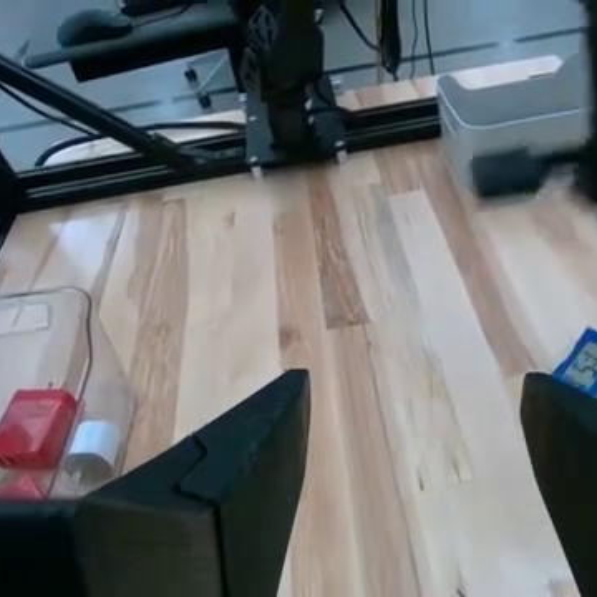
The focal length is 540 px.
Query: To get closer to the small red rectangular block at (29, 436), which way should the gripper slide sideways in the camera's view, left or right?
[a] left [b] right
Result: a
Query: If grasping right here misses the small red rectangular block at (29, 436), should the retry be further to the left or right in the camera view?
[a] right [b] left
Result: b
